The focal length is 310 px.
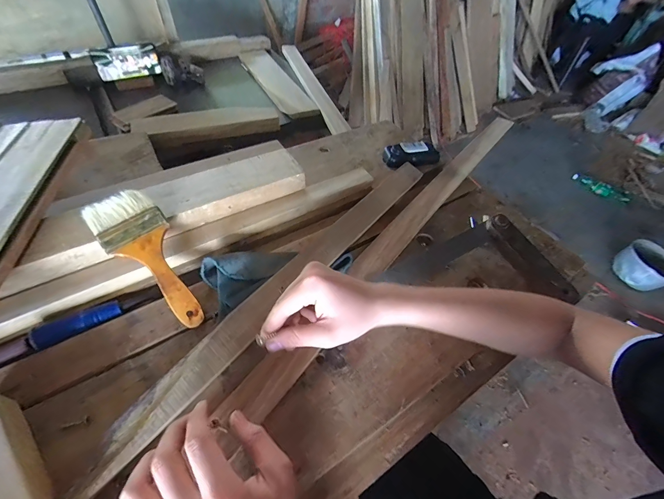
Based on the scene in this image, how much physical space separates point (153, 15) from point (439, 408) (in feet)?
4.044

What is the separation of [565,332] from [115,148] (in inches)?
30.95

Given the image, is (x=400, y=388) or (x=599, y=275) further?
(x=599, y=275)

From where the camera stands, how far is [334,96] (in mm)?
2191

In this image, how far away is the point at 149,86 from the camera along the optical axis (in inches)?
34.16

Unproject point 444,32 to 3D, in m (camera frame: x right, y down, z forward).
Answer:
(0.694, -1.335, 1.882)

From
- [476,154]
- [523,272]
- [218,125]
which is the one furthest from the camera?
[218,125]

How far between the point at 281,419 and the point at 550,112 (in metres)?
2.605

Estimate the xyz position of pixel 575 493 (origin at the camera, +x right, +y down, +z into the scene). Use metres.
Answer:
(0.790, 0.790, 0.990)

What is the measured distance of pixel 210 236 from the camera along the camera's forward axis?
0.427m

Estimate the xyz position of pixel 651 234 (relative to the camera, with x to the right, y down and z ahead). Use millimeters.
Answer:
(1740, -84, 1663)

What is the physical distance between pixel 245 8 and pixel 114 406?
2316mm

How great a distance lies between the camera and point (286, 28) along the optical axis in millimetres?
2055

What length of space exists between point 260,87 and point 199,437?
36.55 inches

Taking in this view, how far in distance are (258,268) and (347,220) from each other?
0.155 meters

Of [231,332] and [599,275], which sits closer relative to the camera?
[231,332]

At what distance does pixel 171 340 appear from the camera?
35.5 cm

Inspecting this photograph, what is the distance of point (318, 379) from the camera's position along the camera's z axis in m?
0.338

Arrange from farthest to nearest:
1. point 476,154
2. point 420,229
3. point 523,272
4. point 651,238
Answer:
1. point 651,238
2. point 476,154
3. point 420,229
4. point 523,272

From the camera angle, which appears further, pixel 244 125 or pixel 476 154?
pixel 244 125

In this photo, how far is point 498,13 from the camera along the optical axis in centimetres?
215.4

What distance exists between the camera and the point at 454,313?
320 mm

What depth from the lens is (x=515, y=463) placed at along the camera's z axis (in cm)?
102.3
